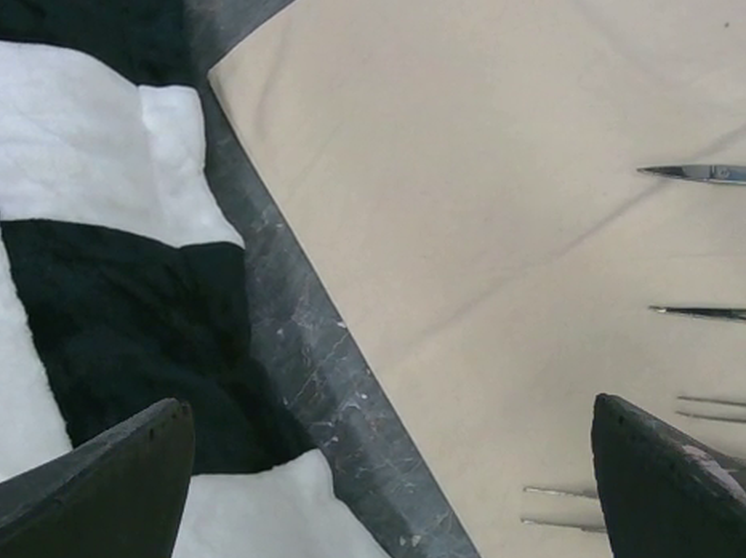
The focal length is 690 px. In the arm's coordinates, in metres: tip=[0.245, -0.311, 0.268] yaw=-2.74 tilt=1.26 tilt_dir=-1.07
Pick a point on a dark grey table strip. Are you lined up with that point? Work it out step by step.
Dark grey table strip: pixel (304, 346)
Spot straight below the gripper: (531, 517)
Offset right in the image ≈ -0.137 m
Offset up in the image ≈ 0.113 m
Image right, in the arm's axes = (cos(yaw), sin(yaw)) = (cos(-2.74), sin(-2.74)) = (-0.920, -0.391)
Image up, in the arm's axes = (-sin(yaw), cos(yaw)) = (0.391, -0.920)
Move = offset right · image right + offset up · image up = -0.137 · (-0.920, -0.391) + 0.113 · (0.391, -0.920) = (0.170, -0.050) m
New position = tip + move = (0.245, -0.311) + (0.170, -0.050) = (0.415, -0.361) m
Distance to move = √(0.170² + (-0.050)²) = 0.177 m
Lined up (within 0.02 m)? 0.177 ≥ 0.02, so no
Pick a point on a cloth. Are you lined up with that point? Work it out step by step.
Cloth: pixel (460, 90)
Spot straight below the gripper: (531, 517)
Offset right in the image ≈ -0.025 m
Offset up in the image ≈ 0.280 m
Image right, in the arm's axes = (cos(yaw), sin(yaw)) = (cos(-2.74), sin(-2.74)) = (-0.920, -0.391)
Image up, in the arm's axes = (-sin(yaw), cos(yaw)) = (0.391, -0.920)
Move = offset right · image right + offset up · image up = -0.025 · (-0.920, -0.391) + 0.280 · (0.391, -0.920) = (0.132, -0.248) m
New position = tip + move = (0.245, -0.311) + (0.132, -0.248) = (0.377, -0.559) m
Distance to move = √(0.132² + (-0.248)²) = 0.281 m
Lined up (within 0.02 m)? 0.281 ≥ 0.02, so no
